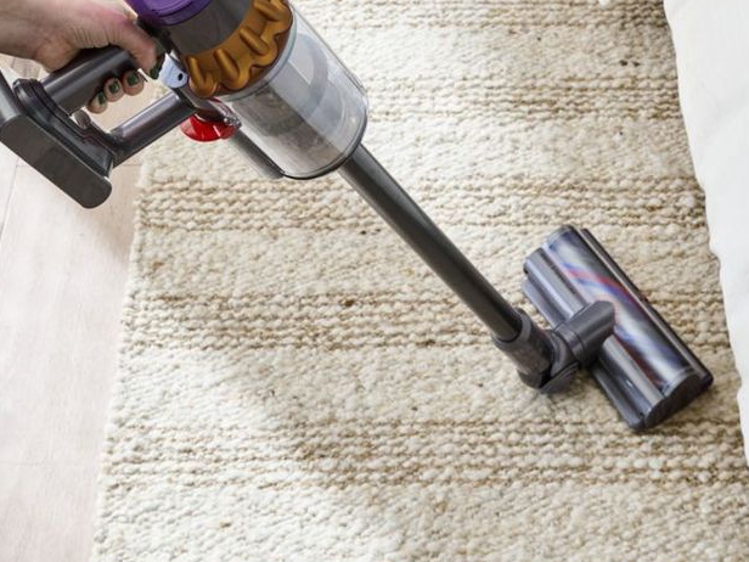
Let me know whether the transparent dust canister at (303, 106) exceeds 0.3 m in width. no
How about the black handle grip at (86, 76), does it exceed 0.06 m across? no
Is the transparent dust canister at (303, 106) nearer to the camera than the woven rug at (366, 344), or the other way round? transparent dust canister
